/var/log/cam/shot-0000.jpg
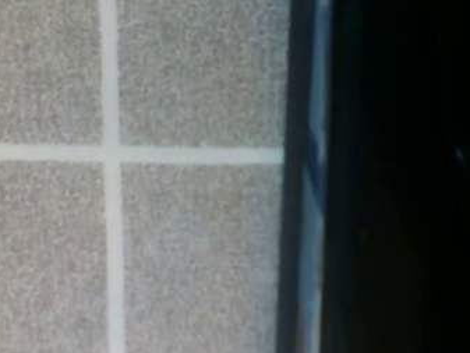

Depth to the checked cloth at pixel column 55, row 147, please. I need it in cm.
About 13.8 centimetres
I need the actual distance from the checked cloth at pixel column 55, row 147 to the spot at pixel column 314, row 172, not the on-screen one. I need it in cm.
About 4.3 centimetres
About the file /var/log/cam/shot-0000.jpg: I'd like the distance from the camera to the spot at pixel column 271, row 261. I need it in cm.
About 14.3 centimetres
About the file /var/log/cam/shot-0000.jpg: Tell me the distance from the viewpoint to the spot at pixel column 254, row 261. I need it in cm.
About 14.3 centimetres
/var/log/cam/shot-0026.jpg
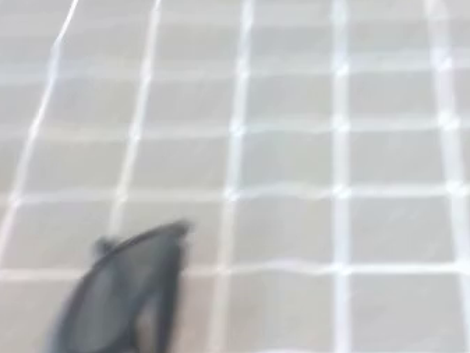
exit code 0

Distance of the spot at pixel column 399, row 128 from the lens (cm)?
About 39.0 centimetres
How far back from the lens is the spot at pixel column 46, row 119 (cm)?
About 41.6 centimetres
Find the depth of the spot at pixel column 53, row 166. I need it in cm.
About 39.4 centimetres
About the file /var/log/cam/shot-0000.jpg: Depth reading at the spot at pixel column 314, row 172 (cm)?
About 13.7 centimetres
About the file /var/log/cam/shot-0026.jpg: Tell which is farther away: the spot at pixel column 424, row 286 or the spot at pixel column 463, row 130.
The spot at pixel column 463, row 130
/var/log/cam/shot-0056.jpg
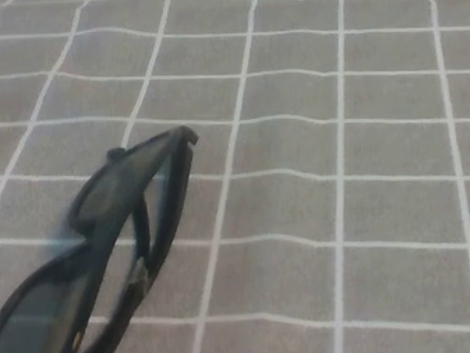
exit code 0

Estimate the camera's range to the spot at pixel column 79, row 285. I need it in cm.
About 28.7 centimetres
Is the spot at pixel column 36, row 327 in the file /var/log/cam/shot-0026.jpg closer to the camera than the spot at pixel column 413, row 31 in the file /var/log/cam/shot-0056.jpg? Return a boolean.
True
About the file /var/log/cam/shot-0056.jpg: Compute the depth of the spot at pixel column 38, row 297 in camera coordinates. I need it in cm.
About 31.2 centimetres
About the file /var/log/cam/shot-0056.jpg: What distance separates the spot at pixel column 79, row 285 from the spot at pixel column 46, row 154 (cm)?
About 11.3 centimetres
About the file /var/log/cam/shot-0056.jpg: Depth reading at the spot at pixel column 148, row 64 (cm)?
About 43.8 centimetres
